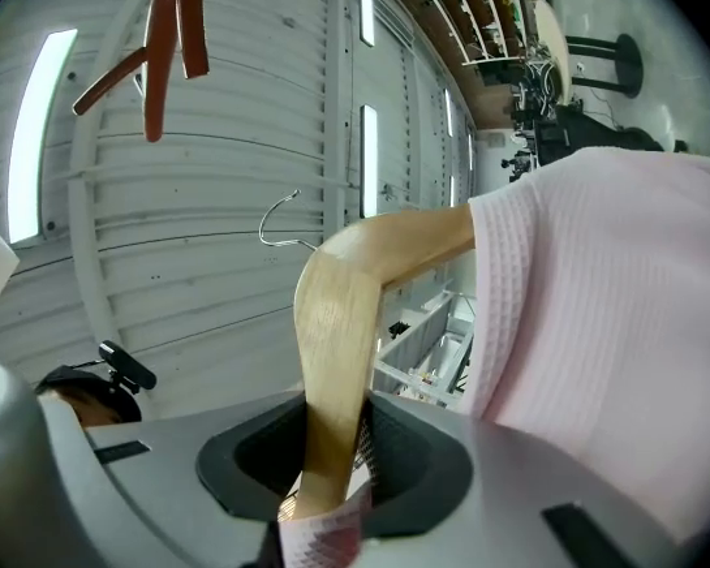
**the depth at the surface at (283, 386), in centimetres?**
Estimated at 196 centimetres.

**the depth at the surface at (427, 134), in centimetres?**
Estimated at 327 centimetres.

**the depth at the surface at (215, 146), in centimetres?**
Estimated at 107 centimetres.

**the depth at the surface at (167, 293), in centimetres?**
Estimated at 103 centimetres.

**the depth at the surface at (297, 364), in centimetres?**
Estimated at 207 centimetres.

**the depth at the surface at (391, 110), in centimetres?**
Estimated at 247 centimetres.

